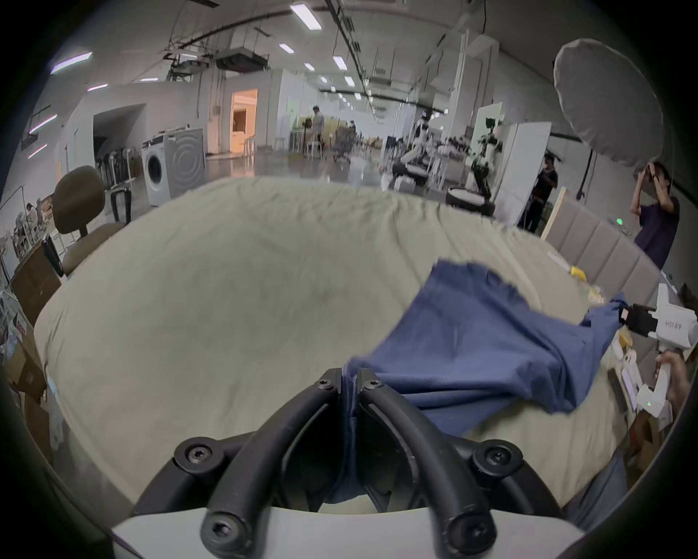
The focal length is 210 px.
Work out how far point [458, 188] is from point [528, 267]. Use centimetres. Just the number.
256.7

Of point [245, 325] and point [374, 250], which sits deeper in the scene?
point [374, 250]

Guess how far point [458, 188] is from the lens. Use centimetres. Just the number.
254.8

